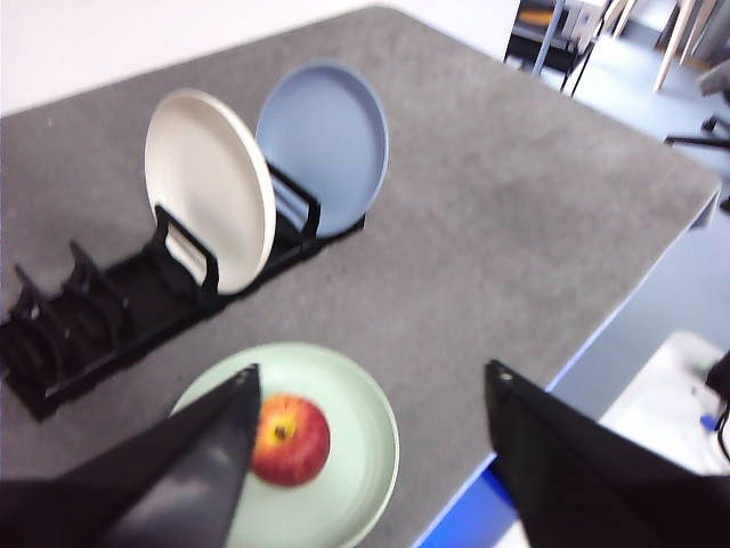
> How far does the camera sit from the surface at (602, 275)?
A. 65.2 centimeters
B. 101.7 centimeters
A
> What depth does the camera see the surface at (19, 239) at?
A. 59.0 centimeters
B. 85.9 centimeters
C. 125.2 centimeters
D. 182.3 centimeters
A
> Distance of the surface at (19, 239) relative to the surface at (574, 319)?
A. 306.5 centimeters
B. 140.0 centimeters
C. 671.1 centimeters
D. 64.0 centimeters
D
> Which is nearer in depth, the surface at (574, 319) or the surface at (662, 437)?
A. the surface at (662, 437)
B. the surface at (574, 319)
A
